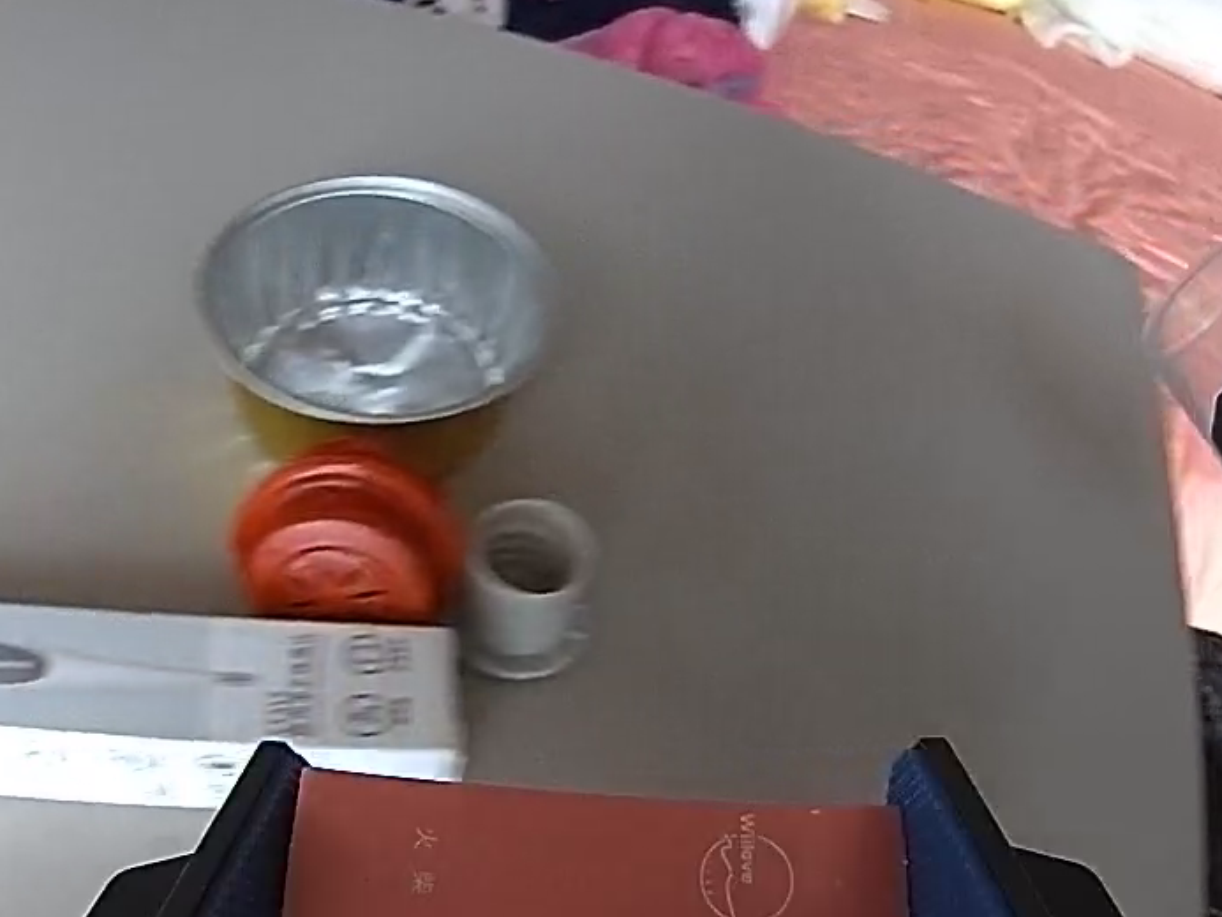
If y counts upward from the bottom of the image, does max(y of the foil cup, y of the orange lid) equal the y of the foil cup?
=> yes
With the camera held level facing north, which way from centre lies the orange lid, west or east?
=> west
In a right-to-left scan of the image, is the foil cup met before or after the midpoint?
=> after
